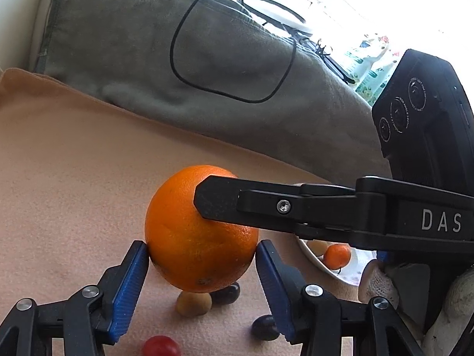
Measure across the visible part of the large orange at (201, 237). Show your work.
True size ≈ 6.4 cm
Opposite edges: (175, 173), (222, 288)
Size in the image = √((222 − 175)² + (288 − 173)²) = 124 px
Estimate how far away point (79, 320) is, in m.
0.06
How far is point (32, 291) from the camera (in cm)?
11.9
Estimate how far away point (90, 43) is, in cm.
24.8
